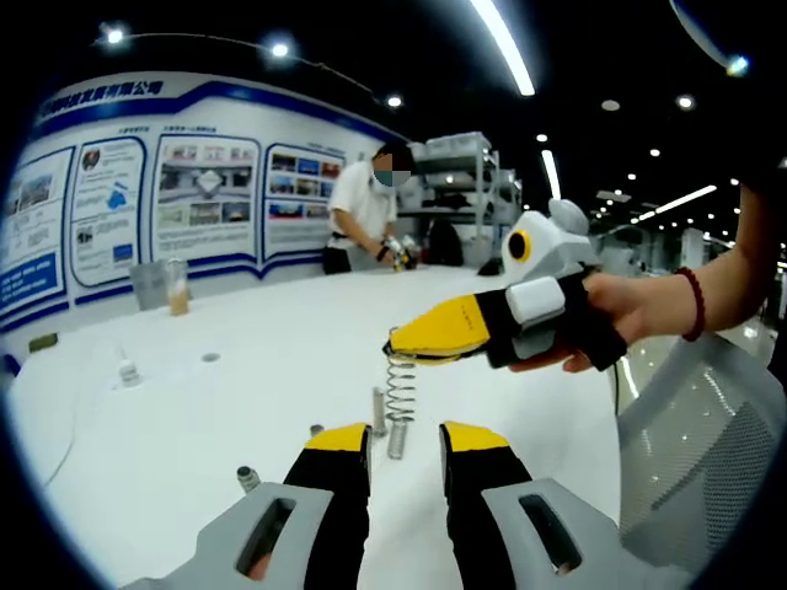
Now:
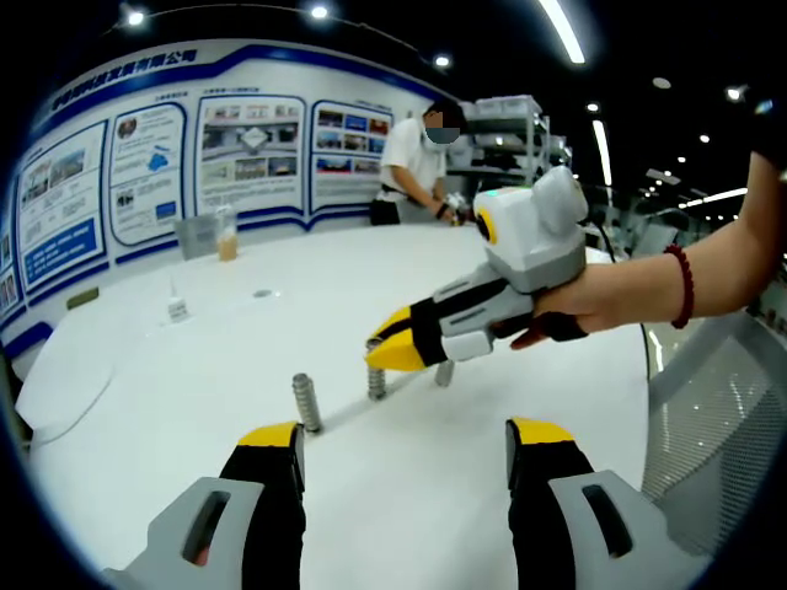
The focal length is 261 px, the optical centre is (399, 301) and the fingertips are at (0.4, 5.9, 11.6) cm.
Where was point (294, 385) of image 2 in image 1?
[239, 478]
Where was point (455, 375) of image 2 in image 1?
[407, 443]
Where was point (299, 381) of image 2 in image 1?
[243, 475]
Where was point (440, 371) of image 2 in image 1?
[392, 443]
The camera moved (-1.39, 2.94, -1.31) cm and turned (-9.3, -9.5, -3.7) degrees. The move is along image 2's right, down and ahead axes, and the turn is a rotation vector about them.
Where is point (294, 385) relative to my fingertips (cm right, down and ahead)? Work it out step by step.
Same point in image 1: (239, 478)
Lens distortion: too large to triangulate
Depth ≈ 16.2 cm
Right of the camera ≈ -7.2 cm
Down from the camera ≈ 5.8 cm
From the fingertips = (right, down, depth) − fingertips = (-7.2, 5.8, 16.2) − (0.4, 5.9, 11.6) = (-7.6, -0.1, 4.6) cm
Would the fingertips close on that exact spot? no
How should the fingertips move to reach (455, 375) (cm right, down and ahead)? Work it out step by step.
Same point in image 1: (407, 443)
Lens distortion: too large to triangulate
Depth ≈ 26.2 cm
Right of the camera ≈ 5.8 cm
Down from the camera ≈ 7.8 cm
From the fingertips = (right, down, depth) − fingertips = (5.8, 7.8, 26.2) − (0.4, 5.9, 11.6) = (5.4, 1.9, 14.6) cm
Would the fingertips close on that exact spot? no
